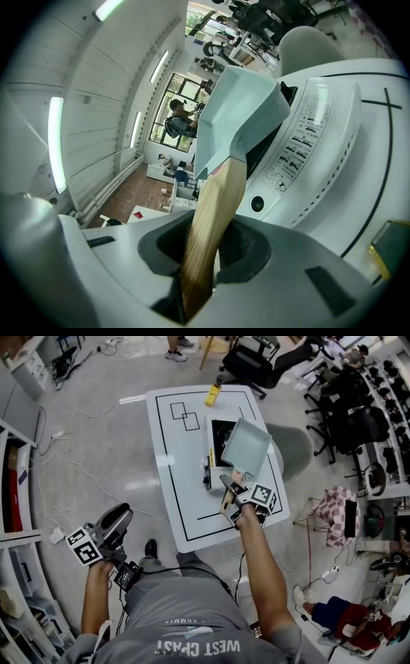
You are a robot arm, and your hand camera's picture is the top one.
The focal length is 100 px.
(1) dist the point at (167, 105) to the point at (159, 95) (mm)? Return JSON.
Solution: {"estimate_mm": 635}
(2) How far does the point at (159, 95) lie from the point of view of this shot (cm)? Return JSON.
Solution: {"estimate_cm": 382.3}
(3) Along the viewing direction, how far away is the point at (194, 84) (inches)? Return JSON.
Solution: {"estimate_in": 159.3}
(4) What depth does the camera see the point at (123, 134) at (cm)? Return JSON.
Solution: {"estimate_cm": 237.2}
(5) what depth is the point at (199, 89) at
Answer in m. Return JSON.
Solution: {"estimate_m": 4.188}
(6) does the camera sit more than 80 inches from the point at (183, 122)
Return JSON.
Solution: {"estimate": false}
